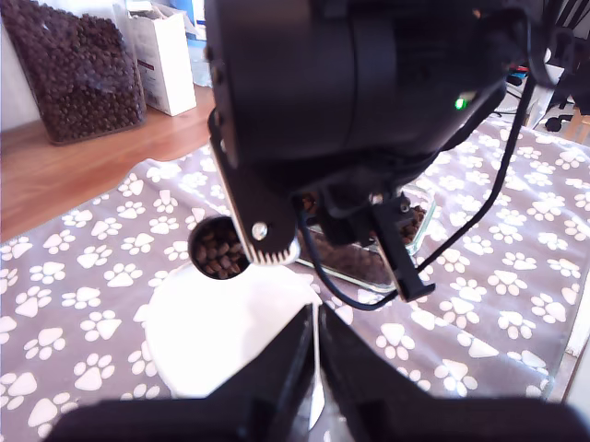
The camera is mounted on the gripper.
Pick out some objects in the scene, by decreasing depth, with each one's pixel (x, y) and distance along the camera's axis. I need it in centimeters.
1. white cardboard box: [159, 40]; 60.3 cm
2. clear plastic container: [77, 60]; 55.2 cm
3. white plate: [201, 331]; 29.4 cm

